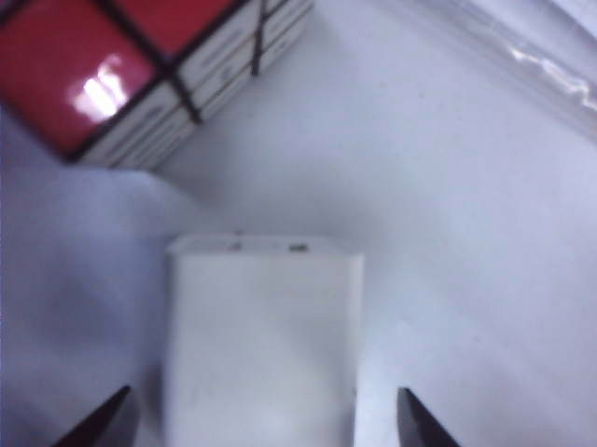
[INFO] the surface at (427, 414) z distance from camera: 0.085 metres
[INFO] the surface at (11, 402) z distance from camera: 0.114 metres
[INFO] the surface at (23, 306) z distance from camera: 0.112 metres
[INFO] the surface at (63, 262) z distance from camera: 0.112 metres
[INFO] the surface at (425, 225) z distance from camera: 0.126 metres
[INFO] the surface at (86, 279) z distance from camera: 0.114 metres
